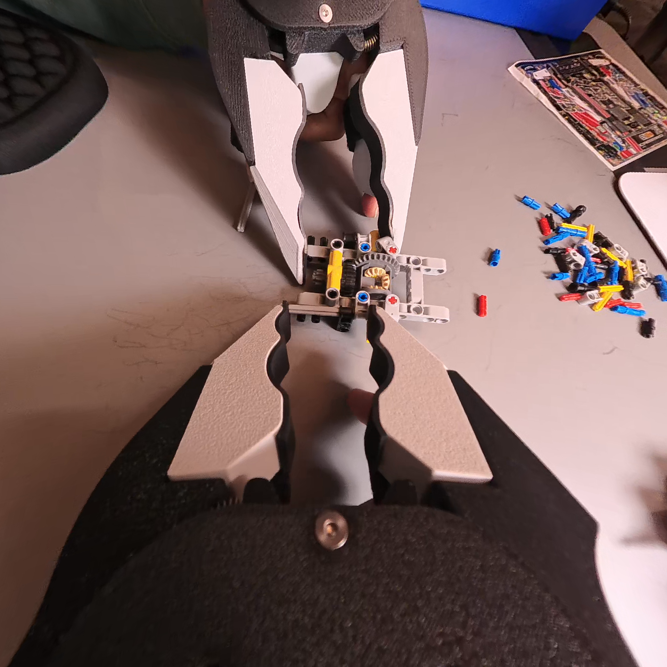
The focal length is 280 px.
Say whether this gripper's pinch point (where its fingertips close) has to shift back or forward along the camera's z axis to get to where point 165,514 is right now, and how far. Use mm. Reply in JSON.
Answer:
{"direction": "back", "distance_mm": 98}

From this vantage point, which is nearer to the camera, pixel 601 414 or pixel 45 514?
pixel 45 514

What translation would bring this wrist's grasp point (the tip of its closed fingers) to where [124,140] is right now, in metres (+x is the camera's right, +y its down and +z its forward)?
(-0.140, -0.115, 0.035)

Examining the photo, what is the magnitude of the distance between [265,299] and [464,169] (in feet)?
0.682

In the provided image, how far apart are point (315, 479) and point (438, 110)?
0.328 meters

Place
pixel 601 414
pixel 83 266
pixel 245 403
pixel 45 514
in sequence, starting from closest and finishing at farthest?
pixel 245 403 < pixel 45 514 < pixel 83 266 < pixel 601 414

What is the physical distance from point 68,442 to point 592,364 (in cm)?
30.2

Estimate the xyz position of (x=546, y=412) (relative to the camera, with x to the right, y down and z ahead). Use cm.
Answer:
(13.0, 4.8, 17.1)

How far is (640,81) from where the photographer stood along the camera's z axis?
364mm

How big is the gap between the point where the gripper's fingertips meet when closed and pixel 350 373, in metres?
0.039

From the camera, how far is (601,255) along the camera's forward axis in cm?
22.4

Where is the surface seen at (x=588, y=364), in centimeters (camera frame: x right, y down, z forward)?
(17.3, 2.1, 19.0)

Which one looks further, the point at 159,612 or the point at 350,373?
the point at 350,373

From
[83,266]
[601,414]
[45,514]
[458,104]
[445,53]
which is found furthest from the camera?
[445,53]

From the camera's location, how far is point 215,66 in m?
0.119

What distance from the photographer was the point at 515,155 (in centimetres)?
26.0

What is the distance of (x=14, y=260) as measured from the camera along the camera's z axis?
0.148 meters

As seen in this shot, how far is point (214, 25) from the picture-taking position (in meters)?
0.114

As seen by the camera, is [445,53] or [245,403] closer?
[245,403]

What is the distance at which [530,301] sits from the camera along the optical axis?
7.91 inches

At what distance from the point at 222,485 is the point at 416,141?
175mm

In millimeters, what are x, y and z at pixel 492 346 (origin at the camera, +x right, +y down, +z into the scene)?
(103, 8, 182)

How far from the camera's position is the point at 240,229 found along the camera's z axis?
0.578 feet

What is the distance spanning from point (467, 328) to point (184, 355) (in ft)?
0.559

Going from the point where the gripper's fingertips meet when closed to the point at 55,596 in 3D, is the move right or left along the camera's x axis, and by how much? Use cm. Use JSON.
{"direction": "left", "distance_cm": 4.5}

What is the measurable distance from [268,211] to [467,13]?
42.2 cm

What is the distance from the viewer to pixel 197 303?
158 mm
